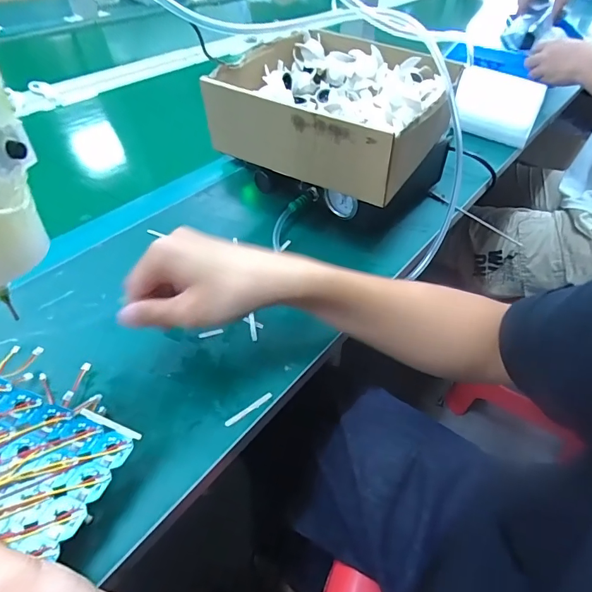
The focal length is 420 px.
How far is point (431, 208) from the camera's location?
1.611ft

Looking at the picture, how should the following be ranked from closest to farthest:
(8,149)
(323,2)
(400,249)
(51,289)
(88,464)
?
(8,149), (88,464), (51,289), (400,249), (323,2)

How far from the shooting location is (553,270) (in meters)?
0.695

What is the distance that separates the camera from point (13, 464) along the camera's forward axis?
0.241m

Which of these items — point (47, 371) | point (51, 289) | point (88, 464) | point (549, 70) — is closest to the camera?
point (88, 464)

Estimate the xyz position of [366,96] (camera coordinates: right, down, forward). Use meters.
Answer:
(0.075, -0.206, 0.433)

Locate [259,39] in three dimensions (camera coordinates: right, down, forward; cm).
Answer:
(-6.6, -50.3, 84.6)

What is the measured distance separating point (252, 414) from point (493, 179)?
0.440 meters

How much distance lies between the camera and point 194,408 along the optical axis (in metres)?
0.313

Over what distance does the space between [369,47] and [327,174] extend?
17.3 cm

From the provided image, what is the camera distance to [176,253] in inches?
10.89

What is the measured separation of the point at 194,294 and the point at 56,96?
55.7cm

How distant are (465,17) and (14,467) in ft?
6.433

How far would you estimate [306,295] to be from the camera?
0.283 meters

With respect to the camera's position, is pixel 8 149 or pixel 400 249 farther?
pixel 400 249

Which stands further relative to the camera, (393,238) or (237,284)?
(393,238)

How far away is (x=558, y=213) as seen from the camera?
717mm

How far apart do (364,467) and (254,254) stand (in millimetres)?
273

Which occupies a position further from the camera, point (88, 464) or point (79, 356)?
point (79, 356)

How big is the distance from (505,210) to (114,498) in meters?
0.773

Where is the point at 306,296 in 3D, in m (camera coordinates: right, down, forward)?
(0.008, 0.000, 0.283)

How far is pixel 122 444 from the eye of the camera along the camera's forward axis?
258 mm

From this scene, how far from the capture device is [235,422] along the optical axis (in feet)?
1.004
